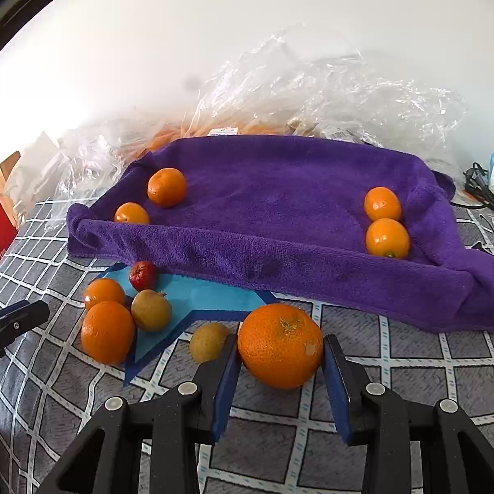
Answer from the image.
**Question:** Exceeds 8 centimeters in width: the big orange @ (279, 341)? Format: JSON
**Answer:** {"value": false}

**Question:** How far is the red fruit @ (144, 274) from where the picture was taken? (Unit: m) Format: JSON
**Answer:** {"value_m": 0.158}

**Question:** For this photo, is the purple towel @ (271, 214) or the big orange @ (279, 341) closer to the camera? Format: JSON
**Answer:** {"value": "big orange"}

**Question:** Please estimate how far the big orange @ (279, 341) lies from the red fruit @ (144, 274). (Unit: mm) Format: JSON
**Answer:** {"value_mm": 115}

